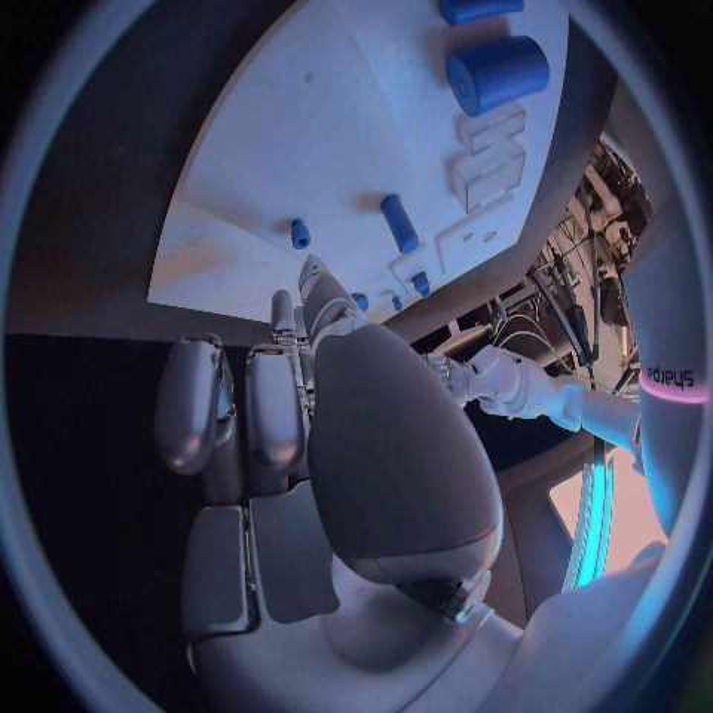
Of the pair the point at (x=508, y=453) and the point at (x=391, y=158), the one farther out is the point at (x=508, y=453).
Along the camera's viewing axis, the point at (x=495, y=259) is 0.328 m out.
For the point at (x=459, y=277) versus the point at (x=244, y=236), closer to the camera is the point at (x=244, y=236).
The estimated depth of the point at (x=287, y=207) from the camera is 0.128 m.
Along the camera's viewing axis, the point at (x=446, y=155) is 0.120 m out.
As the crow flies, the point at (x=446, y=155) to the point at (x=287, y=207) is 0.133 m.
